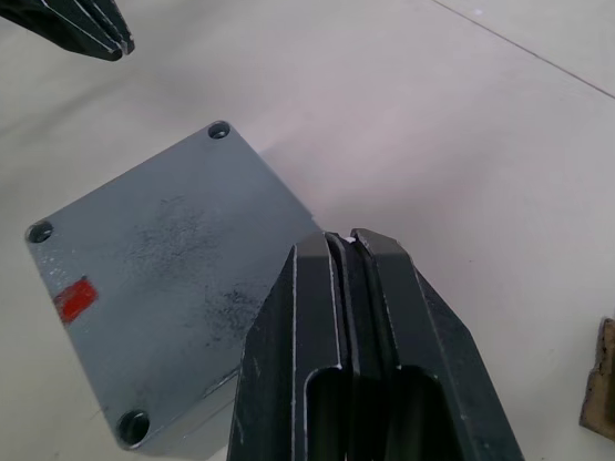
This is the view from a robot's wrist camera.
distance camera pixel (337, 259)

Around 7.9 centimetres

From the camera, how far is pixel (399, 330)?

Around 6.2 centimetres

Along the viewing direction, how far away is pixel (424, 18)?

Around 22.6 centimetres

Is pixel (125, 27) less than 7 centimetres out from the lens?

Nope

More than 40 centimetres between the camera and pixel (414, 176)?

Nope

